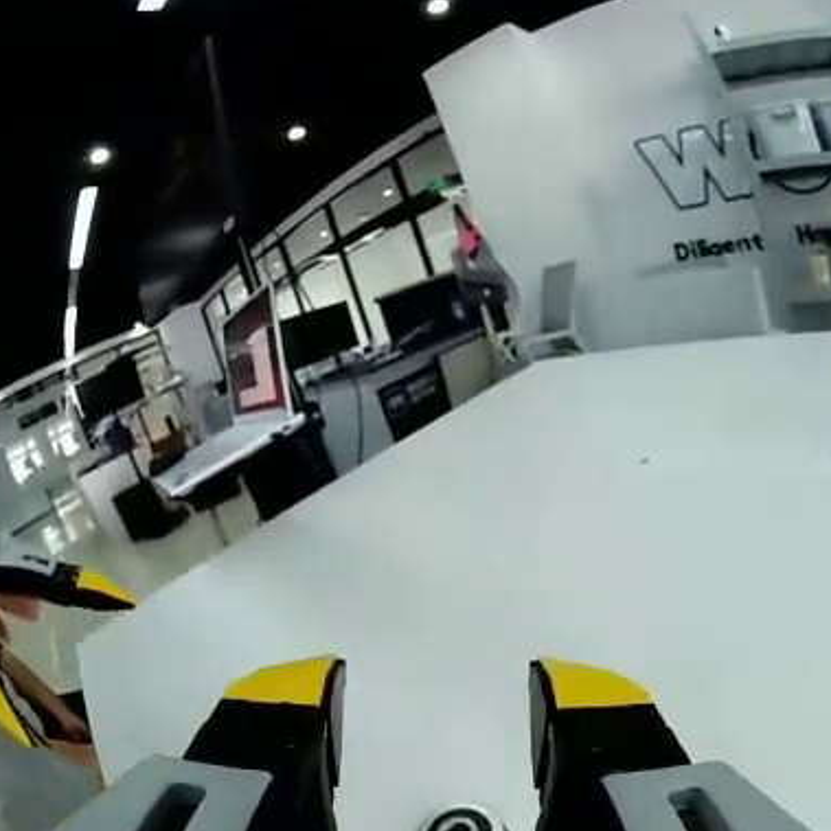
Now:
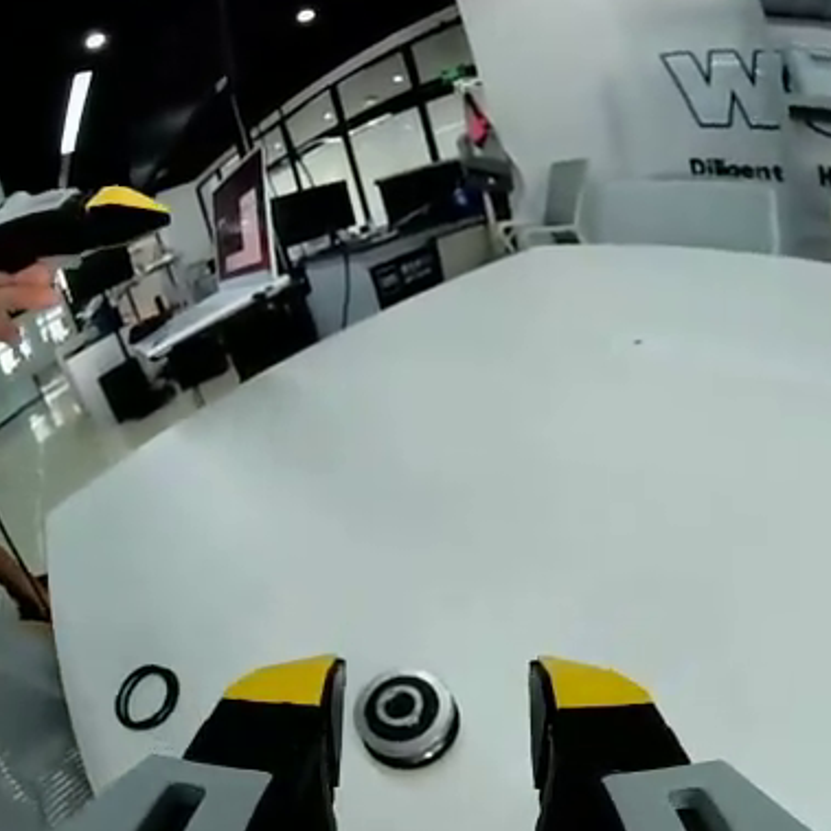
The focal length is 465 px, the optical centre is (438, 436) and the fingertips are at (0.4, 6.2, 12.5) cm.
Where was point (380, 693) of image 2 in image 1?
[439, 824]
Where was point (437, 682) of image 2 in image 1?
[490, 813]
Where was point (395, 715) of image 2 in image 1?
out of view
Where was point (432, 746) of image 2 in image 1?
out of view
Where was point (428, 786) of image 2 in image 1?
out of view
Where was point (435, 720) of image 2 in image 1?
out of view
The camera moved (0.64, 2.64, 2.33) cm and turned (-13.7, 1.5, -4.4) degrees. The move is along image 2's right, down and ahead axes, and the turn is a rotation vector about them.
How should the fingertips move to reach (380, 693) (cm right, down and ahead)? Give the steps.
Same point in image 1: (439, 824)
Lens distortion: too large to triangulate
Depth by eye ≈ 17.0 cm
Right of the camera ≈ -2.4 cm
Down from the camera ≈ 10.7 cm
From the fingertips = (right, down, depth) - fingertips = (-2.4, 10.7, 17.0) - (0.4, 6.2, 12.5) = (-2.8, 4.5, 4.5) cm
Is that point where the fingertips would close? no
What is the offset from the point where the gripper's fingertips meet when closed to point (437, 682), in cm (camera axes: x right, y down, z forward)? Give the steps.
Same point in image 1: (490, 813)
Lens distortion: too large to triangulate
Depth by eye ≈ 17.1 cm
Right of the camera ≈ 0.0 cm
Down from the camera ≈ 10.1 cm
From the fingertips = (right, down, depth) - fingertips = (0.0, 10.1, 17.1) - (0.4, 6.2, 12.5) = (-0.4, 3.9, 4.6) cm
Is that point where the fingertips would close? no
